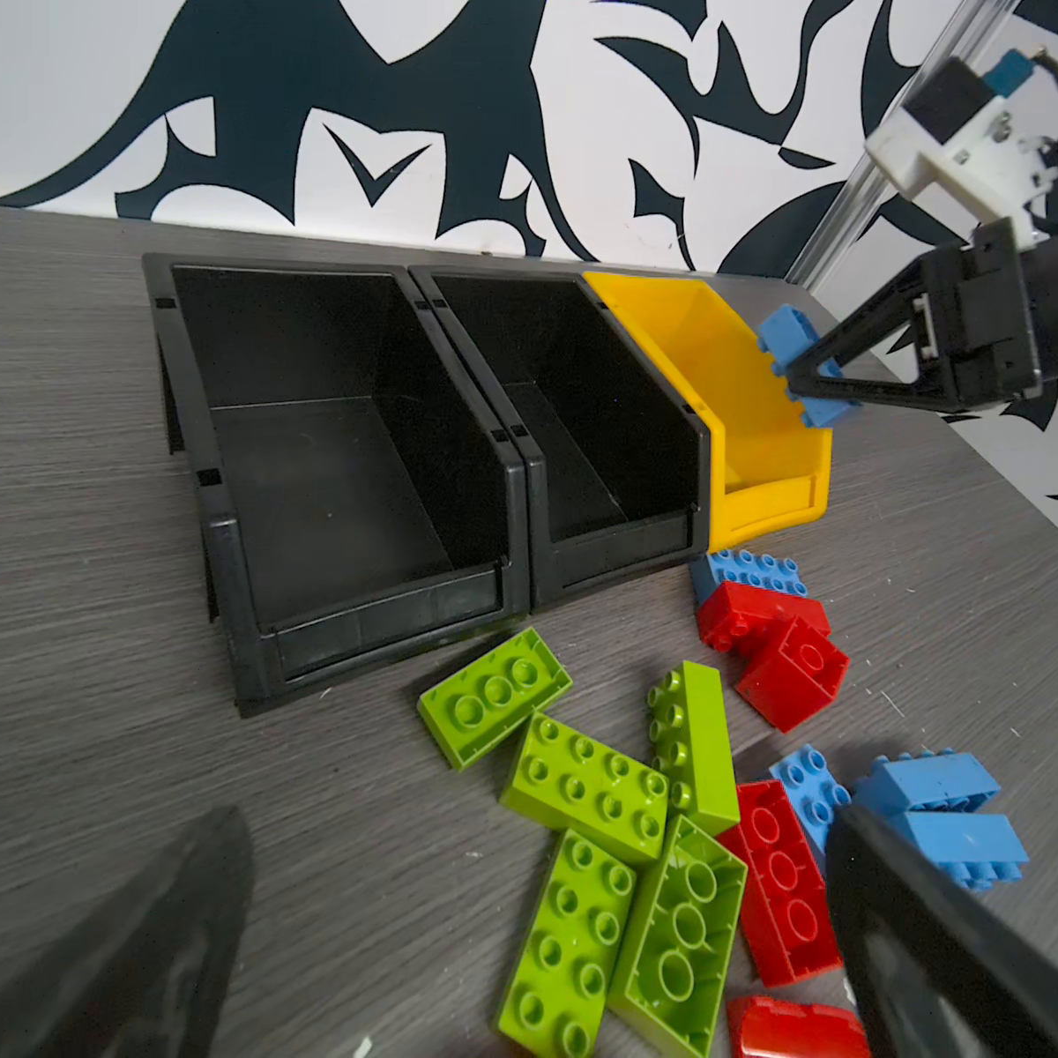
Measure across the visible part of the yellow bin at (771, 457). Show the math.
Physical span ~ 19.5 cm
Edge pixels: (673, 279), (787, 526)
Span in pixels = sqrt((787 - 673)**2 + (526 - 279)**2) = 272 px
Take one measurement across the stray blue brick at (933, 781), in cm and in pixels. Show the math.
Physical span ~ 7.0 cm
Edge pixels: (855, 787), (993, 778)
Span in pixels = sqrt((993 - 855)**2 + (787 - 778)**2) = 138 px
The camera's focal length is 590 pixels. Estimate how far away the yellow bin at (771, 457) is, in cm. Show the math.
Depth = focal length * physical span / span in pixels = 590 * 19.5 / 272 = 42.3 cm
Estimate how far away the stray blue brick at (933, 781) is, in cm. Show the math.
Depth = focal length * physical span / span in pixels = 590 * 7.0 / 138 = 29.9 cm
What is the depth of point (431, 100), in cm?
47.0
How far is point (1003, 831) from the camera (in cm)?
26.2
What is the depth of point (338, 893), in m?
0.205
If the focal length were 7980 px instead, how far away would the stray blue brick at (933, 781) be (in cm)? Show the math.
Depth = focal length * physical span / span in pixels = 7980 * 7.0 / 138 = 404.8 cm
